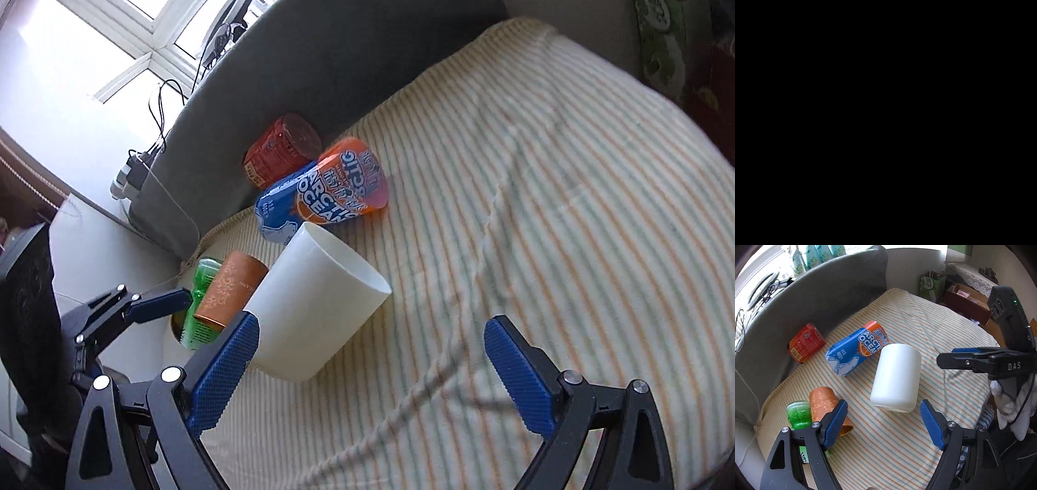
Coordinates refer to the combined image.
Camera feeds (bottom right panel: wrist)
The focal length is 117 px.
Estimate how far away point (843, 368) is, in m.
0.202
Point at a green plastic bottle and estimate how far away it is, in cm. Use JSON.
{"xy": [798, 415], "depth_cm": 15.4}
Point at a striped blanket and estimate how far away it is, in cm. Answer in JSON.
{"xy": [933, 330], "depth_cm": 26.9}
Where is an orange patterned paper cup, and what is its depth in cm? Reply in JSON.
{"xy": [823, 401], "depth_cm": 16.7}
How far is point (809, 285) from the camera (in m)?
0.195
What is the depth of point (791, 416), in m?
0.150
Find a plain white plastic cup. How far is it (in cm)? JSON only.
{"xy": [897, 376], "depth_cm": 15.4}
